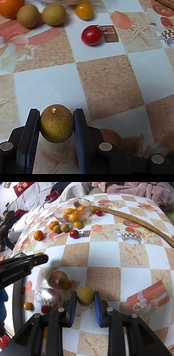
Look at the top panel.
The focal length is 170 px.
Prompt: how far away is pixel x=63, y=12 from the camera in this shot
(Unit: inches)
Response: 6.9

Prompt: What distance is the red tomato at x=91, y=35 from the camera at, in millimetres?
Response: 177

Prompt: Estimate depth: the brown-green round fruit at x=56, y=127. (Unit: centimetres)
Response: 10.6

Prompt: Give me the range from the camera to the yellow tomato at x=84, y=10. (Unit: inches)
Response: 7.4

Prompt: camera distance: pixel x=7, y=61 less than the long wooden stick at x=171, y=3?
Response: Yes.

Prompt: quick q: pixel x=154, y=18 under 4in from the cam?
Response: No.

